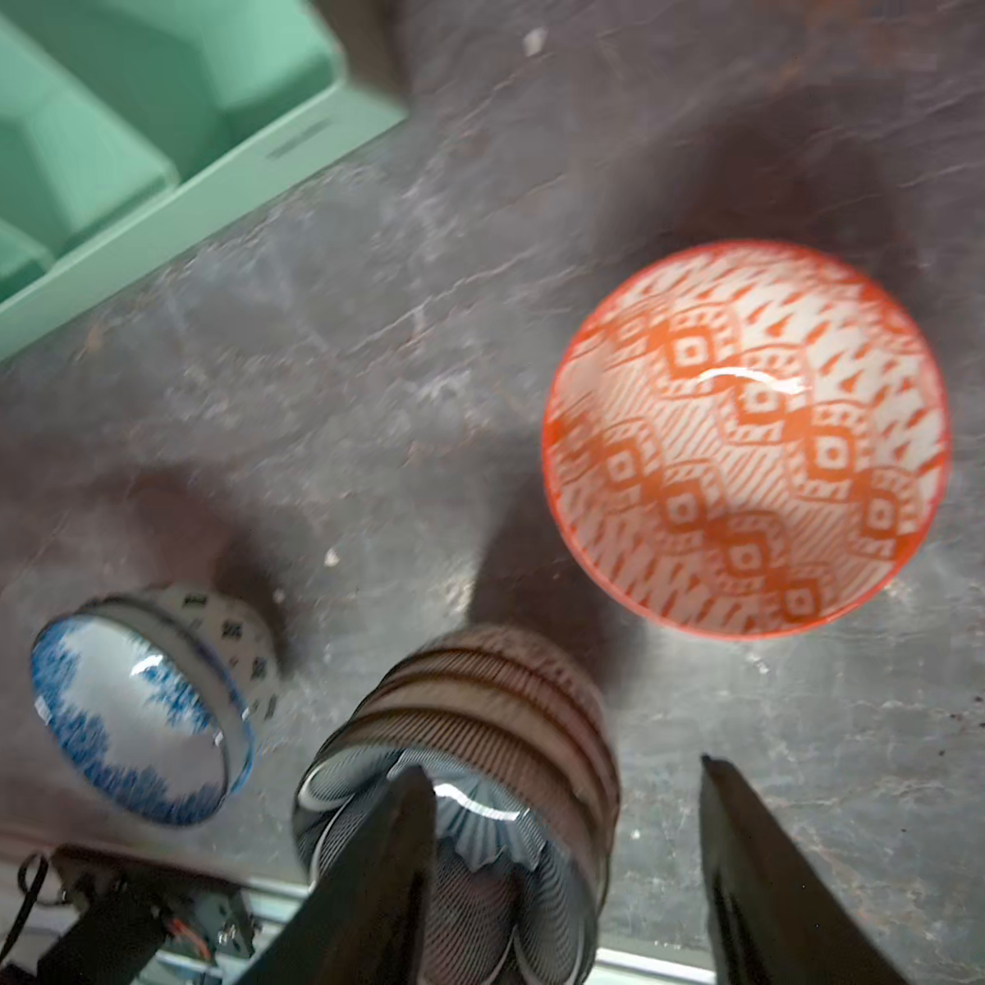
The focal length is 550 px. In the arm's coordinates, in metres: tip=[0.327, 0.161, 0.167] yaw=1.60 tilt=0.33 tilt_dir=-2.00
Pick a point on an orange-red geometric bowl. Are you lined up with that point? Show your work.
Orange-red geometric bowl: at (743, 438)
Spot straight below the gripper: (663, 510)
Error right in the picture ≈ 0.027 m
Error up in the picture ≈ 0.026 m
Picture right, in the arm's axes = (cos(yaw), sin(yaw)) = (cos(1.60), sin(1.60)) = (-0.029, 1.000)
Picture up, in the arm's axes = (-sin(yaw), cos(yaw)) = (-1.000, -0.029)
Move = error right × picture right + error up × picture up = 0.027 × (-0.029, 1.000) + 0.026 × (-1.000, -0.029) = (-0.027, 0.026) m
New position = tip + move = (0.327, 0.161) + (-0.027, 0.026) = (0.300, 0.187) m
Length of the move = √((-0.027)² + 0.026²) = 0.037 m
Lined up (within 0.02 m)? 0.037 ≥ 0.02, so no
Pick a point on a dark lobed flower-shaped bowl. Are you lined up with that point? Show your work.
Dark lobed flower-shaped bowl: at (465, 820)
Spot straight below the gripper: (663, 510)
Error right in the picture ≈ -0.072 m
Error up in the picture ≈ -0.126 m
Picture right, in the arm's axes = (cos(yaw), sin(yaw)) = (cos(1.60), sin(1.60)) = (-0.029, 1.000)
Picture up, in the arm's axes = (-sin(yaw), cos(yaw)) = (-1.000, -0.029)
Move = error right × picture right + error up × picture up = -0.072 × (-0.029, 1.000) + (-0.126) × (-1.000, -0.029) = (0.128, -0.068) m
New position = tip + move = (0.327, 0.161) + (0.128, -0.068) = (0.455, 0.093) m
Length of the move = √(0.128² + (-0.068)²) = 0.145 m
Lined up (within 0.02 m)? 0.145 ≥ 0.02, so no
